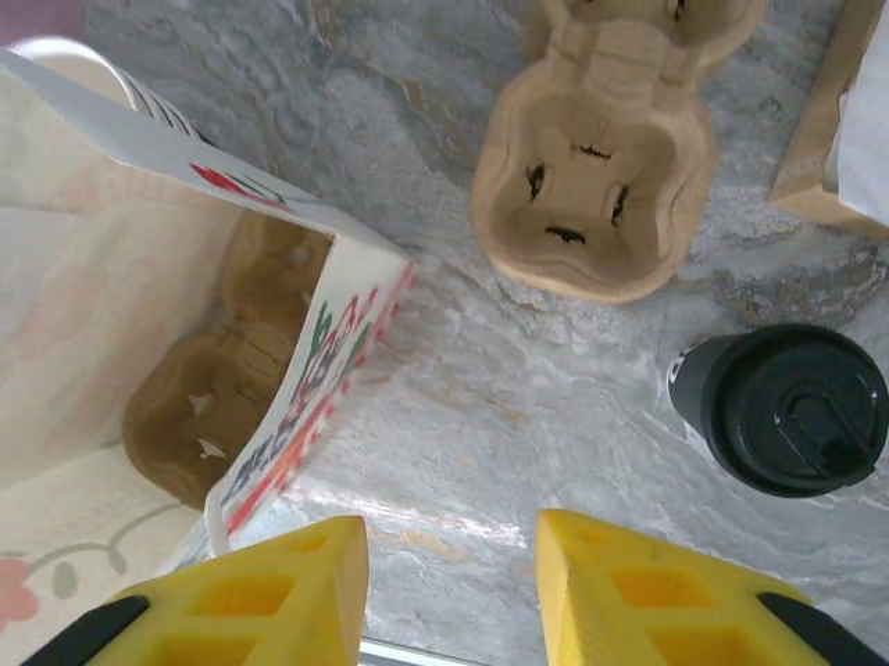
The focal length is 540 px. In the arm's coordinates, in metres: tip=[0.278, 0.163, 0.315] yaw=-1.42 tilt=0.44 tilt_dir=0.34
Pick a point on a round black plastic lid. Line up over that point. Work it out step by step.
Round black plastic lid: pixel (803, 401)
Spot straight below the gripper: (485, 376)
Offset right in the picture ≈ 0.155 m
Offset up in the picture ≈ -0.002 m
Picture right, in the arm's axes = (cos(yaw), sin(yaw)) = (cos(-1.42), sin(-1.42)) = (0.150, -0.989)
Picture up, in the arm's axes = (-sin(yaw), cos(yaw)) = (0.989, 0.150)
Move = offset right × picture right + offset up × picture up = 0.155 × (0.150, -0.989) + (-0.002) × (0.989, 0.150) = (0.021, -0.154) m
Target = tip + move = (0.278, 0.163) + (0.021, -0.154) = (0.299, 0.009) m
Distance to move = √(0.021² + (-0.154)²) = 0.155 m
Lined up already (within 0.02 m)? 0.155 ≥ 0.02, so no
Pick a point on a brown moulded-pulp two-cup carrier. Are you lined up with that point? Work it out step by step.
Brown moulded-pulp two-cup carrier: pixel (600, 156)
Spot straight below the gripper: (485, 376)
Offset right in the picture ≈ 0.065 m
Offset up in the picture ≈ 0.126 m
Picture right, in the arm's axes = (cos(yaw), sin(yaw)) = (cos(-1.42), sin(-1.42)) = (0.150, -0.989)
Picture up, in the arm's axes = (-sin(yaw), cos(yaw)) = (0.989, 0.150)
Move = offset right × picture right + offset up × picture up = 0.065 × (0.150, -0.989) + 0.126 × (0.989, 0.150) = (0.134, -0.045) m
Target = tip + move = (0.278, 0.163) + (0.134, -0.045) = (0.412, 0.118) m
Distance to move = √(0.134² + (-0.045)²) = 0.141 m
Lined up (within 0.02 m)? 0.141 ≥ 0.02, so no
